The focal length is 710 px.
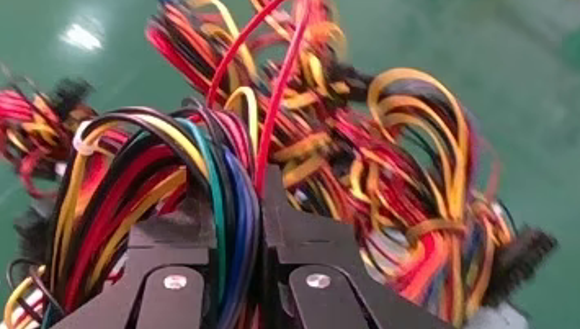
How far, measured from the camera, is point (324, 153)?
286mm

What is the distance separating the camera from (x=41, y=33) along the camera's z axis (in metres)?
1.860

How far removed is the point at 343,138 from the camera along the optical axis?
1.162 ft

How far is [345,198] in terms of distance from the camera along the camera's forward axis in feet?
1.083

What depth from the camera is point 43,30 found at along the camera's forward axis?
73.72 inches

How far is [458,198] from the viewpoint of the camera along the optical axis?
0.334m

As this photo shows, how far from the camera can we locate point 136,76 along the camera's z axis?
1.940 m

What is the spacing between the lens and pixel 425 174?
13.45 inches
